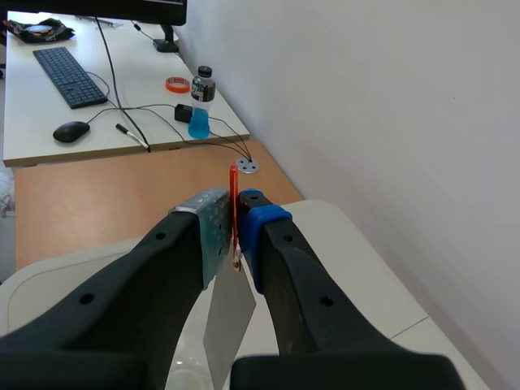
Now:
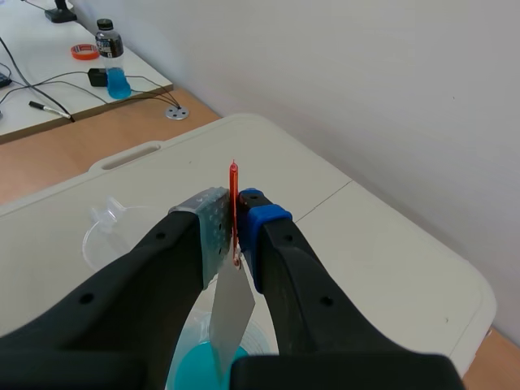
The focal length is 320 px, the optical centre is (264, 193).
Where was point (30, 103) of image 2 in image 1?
[117, 125]
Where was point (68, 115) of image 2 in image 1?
[146, 145]
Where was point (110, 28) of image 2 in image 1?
[209, 75]
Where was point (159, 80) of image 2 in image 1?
[238, 127]
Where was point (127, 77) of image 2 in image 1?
[210, 119]
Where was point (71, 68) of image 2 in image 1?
[162, 100]
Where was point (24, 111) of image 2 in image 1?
[110, 132]
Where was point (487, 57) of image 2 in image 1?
out of view
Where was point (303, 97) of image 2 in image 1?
[385, 194]
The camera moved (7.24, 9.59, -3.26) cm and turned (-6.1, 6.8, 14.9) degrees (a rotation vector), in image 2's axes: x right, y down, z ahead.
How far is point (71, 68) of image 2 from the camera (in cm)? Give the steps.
Match in image 1: (162, 100)
Lens distortion: small
With the camera's turn undone = (162, 100) rotated by (6.1, -6.8, -14.9) degrees = (87, 94)
Parallax in y = 94 - 68 = 26 px
Pixels from centre = 94 - 193 = -99 px
Depth = (focal length * move down - pixels from centre * move ahead) / parallax = (320 * 9.59 - (-99) * (-3.26)) / 26 = (3068.8 - 322.74) / 26 = 2746.06 / 26 = 105.6 cm
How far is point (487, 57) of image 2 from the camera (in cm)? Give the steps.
Match in image 1: out of view, so can't triangulate
Depth by eye ~ 46.7 cm
